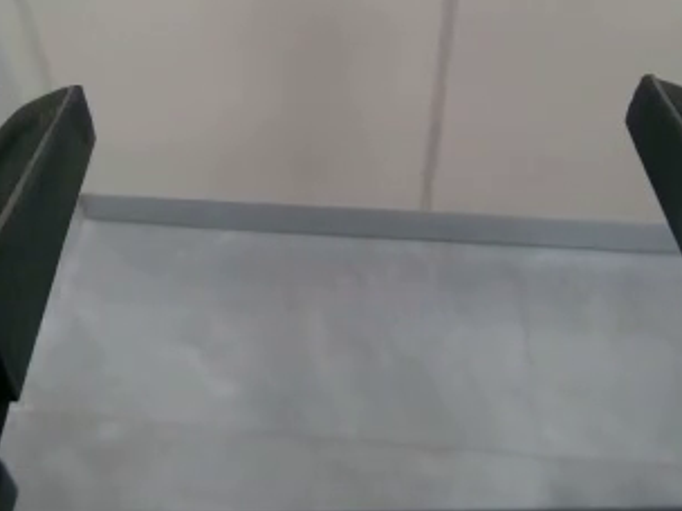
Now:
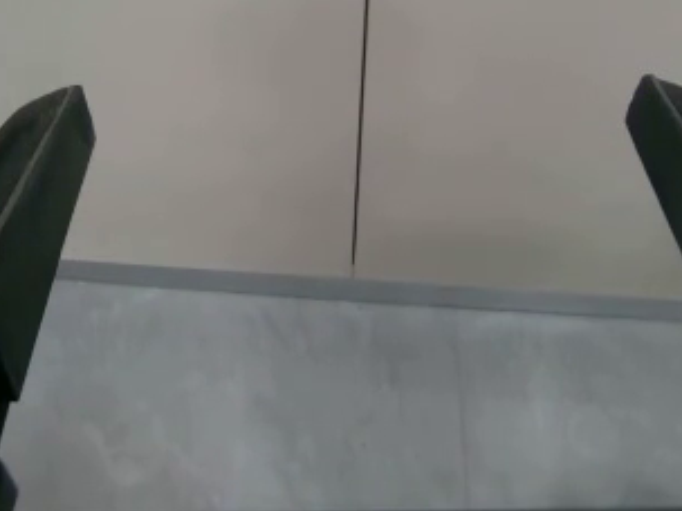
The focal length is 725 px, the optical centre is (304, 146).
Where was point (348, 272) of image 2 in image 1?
[424, 204]
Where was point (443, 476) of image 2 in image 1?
[513, 388]
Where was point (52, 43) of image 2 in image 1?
out of view
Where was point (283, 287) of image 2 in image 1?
[355, 228]
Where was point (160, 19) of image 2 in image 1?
out of view
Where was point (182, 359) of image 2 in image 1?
[266, 291]
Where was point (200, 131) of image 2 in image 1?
[299, 66]
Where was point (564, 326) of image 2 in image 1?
[616, 260]
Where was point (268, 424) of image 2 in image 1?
[349, 346]
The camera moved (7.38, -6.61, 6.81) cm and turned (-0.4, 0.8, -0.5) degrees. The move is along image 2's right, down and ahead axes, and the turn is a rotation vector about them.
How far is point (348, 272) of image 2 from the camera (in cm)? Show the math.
Same point in image 1: (424, 204)
Lens distortion: small
Corrected for the turn = (424, 204) rotated by (0.4, -0.8, 0.5) degrees = (413, 200)
Disparity in y = 200 - 272 = -72 px
Pixels from centre = 200 - 146 = 54 px
Depth = (focal length * move down - pixels from centre * move ahead) / disparity = (725 * (-6.61) - 54 * 6.81) / (-72) = (-4792.25 - 367.74) / (-72) = -5159.99 / (-72) = 71.7 cm
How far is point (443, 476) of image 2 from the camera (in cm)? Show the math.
Same point in image 1: (513, 388)
Lens distortion: small
Corrected for the turn = (513, 388) rotated by (0.4, -0.8, 0.5) degrees = (500, 383)
Disparity in y = 383 - 476 = -93 px
Pixels from centre = 383 - 146 = 237 px
Depth = (focal length * move down - pixels from centre * move ahead) / disparity = (725 * (-6.61) - 237 * 6.81) / (-93) = (-4792.25 - 1613.97) / (-93) = -6406.22 / (-93) = 68.9 cm
